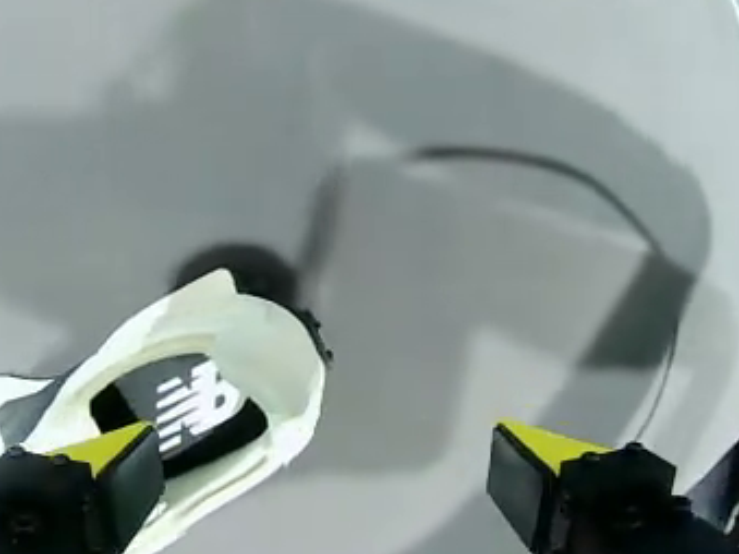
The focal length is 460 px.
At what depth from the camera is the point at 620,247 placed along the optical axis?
1.137 ft

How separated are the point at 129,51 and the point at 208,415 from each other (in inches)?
8.15

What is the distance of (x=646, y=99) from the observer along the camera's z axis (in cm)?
35.9

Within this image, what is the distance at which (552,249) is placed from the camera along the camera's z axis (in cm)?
32.0

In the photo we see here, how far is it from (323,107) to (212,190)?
3.21 inches

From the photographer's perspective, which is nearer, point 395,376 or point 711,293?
point 395,376

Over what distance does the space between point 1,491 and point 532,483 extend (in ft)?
0.357

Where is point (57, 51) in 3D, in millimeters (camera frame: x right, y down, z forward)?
(-179, -133, 201)

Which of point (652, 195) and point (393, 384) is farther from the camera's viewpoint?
point (652, 195)

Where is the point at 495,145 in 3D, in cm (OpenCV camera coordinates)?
(8.8, -8.9, 29.9)

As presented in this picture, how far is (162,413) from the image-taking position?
197mm

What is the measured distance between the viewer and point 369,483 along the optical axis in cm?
28.1

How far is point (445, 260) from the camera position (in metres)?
0.290

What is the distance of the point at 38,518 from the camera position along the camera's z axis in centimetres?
5.8

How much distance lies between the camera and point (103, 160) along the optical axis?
218 mm

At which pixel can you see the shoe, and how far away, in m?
[173,415], 0.198 m

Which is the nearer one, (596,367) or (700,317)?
(596,367)

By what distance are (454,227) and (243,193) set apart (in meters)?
0.133
